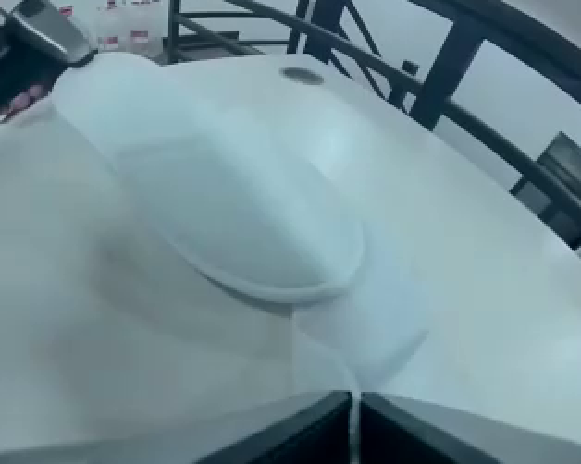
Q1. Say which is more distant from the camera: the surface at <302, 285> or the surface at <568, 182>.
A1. The surface at <568, 182>

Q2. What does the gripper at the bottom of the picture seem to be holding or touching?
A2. a thin, pale, flexible piece

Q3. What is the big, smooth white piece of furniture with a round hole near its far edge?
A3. table

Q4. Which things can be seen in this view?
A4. A white table with a long, rounded pale item on it, dark gripper parts, black metal railings and some clear containers with red markings.

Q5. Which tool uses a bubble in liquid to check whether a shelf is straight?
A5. a spirit level

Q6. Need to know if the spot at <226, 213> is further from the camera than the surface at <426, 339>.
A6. Yes

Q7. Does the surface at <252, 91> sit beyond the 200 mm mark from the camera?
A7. Yes

